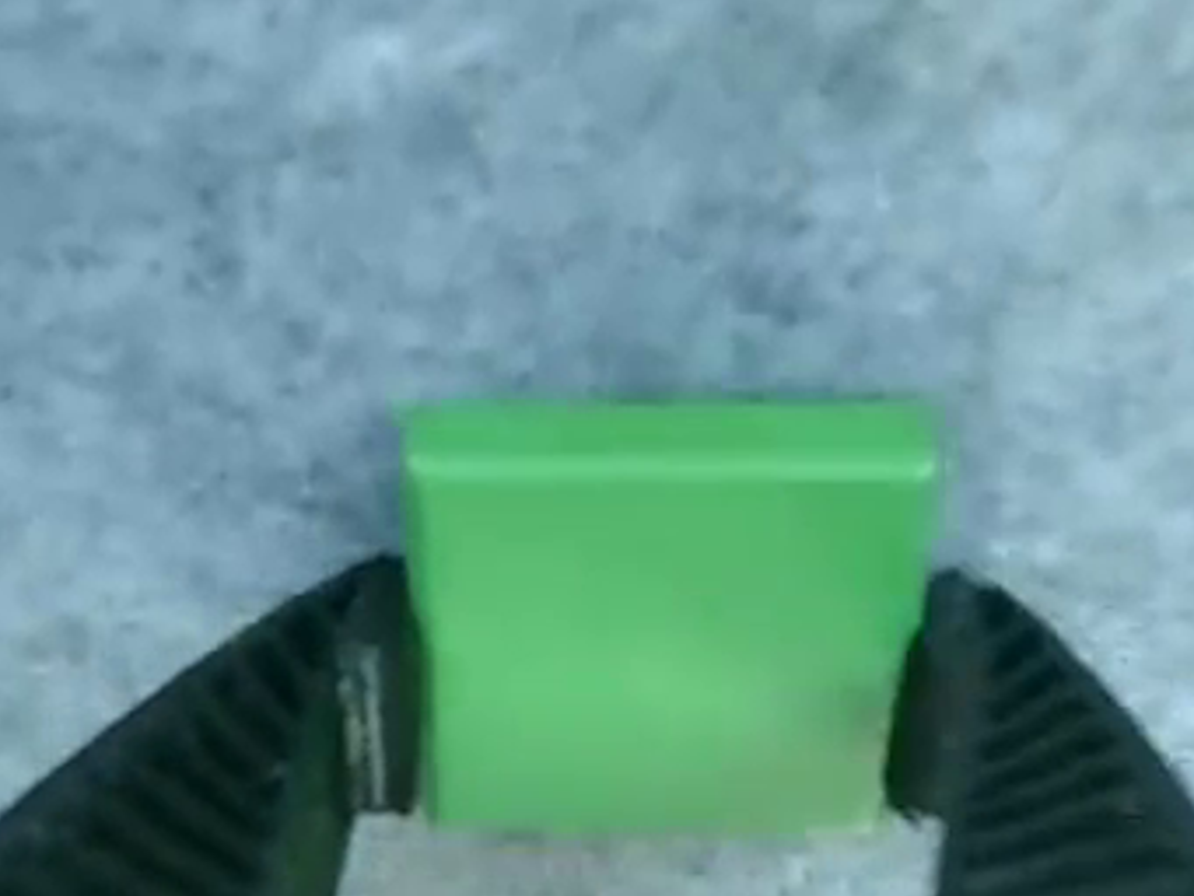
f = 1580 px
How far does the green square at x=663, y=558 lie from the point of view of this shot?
around 10.4 centimetres
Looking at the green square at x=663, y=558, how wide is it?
around 3.4 centimetres
